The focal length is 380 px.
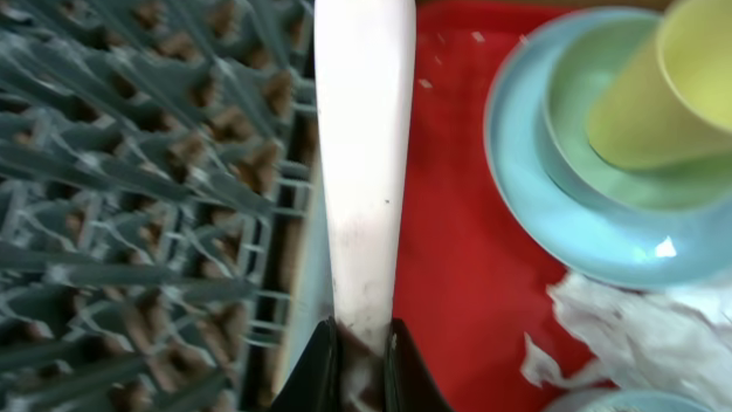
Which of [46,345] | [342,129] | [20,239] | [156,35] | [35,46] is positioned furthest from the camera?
[156,35]

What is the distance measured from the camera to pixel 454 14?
271 millimetres

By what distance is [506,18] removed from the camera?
0.887ft

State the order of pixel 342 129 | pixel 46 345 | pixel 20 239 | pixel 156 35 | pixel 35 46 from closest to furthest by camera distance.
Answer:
pixel 342 129
pixel 35 46
pixel 46 345
pixel 20 239
pixel 156 35

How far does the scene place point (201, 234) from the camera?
0.225 meters

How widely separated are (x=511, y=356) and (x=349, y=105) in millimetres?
220

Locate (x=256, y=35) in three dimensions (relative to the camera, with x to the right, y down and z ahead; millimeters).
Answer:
(-78, -122, 270)

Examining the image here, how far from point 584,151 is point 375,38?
0.230 meters

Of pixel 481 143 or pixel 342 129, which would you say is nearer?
pixel 342 129

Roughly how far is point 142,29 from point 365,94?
261 millimetres

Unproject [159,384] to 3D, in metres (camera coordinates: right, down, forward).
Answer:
(-0.125, 0.108, 0.227)

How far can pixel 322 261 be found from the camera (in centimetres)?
15.3

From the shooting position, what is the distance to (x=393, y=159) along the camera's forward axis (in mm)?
74

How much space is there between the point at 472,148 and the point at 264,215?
0.147 m

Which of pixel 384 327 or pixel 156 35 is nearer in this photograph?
pixel 384 327

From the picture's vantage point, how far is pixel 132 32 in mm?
250

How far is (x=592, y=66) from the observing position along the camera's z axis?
0.798ft

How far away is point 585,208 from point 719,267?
7.7 cm

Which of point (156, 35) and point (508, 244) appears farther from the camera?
point (156, 35)

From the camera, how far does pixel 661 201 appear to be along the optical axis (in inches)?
8.71

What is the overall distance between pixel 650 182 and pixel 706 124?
0.070 meters

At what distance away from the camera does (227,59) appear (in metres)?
0.272

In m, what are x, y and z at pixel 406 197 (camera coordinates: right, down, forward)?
(0.027, -0.006, 0.257)
